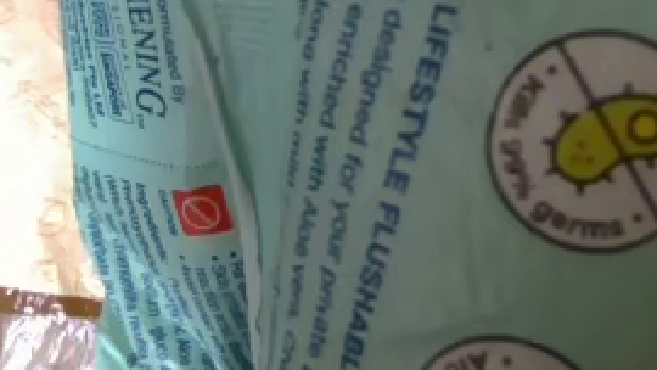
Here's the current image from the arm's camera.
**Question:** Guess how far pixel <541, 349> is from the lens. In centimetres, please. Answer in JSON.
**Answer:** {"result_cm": 6.2}

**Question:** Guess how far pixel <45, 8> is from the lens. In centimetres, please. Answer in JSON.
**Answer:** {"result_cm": 9.9}

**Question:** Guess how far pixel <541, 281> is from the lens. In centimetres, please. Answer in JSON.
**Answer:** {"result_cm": 6.1}

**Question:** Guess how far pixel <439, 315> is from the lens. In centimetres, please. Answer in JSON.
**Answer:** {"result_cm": 6.3}

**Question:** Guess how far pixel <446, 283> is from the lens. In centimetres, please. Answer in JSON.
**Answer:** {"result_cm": 6.2}

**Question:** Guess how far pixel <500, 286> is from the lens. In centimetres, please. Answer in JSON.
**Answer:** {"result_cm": 6.1}

